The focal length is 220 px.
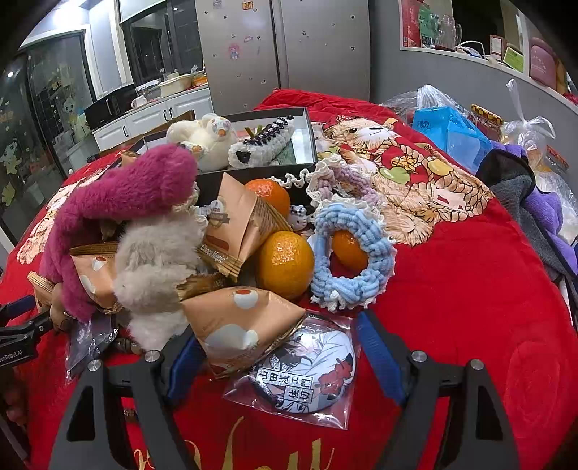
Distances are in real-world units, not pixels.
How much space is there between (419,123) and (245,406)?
43.6 centimetres

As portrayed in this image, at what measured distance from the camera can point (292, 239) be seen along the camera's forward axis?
120 mm

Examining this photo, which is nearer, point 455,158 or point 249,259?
point 249,259

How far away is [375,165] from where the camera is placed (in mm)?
230

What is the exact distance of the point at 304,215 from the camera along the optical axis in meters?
0.165

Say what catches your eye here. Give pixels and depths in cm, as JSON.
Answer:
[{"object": "badge", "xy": [306, 369], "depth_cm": 9.9}]

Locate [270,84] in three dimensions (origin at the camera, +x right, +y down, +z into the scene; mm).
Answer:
(-76, -885, 953)

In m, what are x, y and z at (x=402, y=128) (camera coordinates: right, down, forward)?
(0.188, -0.193, 0.279)

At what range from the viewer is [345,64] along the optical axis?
84.6 cm

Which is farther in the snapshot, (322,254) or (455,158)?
(455,158)

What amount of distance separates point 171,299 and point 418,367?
106 millimetres

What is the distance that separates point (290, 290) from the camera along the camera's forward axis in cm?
11.7

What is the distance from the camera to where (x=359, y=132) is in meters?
0.270

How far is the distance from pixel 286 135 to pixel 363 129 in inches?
4.55

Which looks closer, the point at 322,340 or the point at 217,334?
the point at 217,334

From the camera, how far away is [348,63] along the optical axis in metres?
0.836

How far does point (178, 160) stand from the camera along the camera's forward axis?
0.341ft

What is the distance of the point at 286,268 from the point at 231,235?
0.107ft
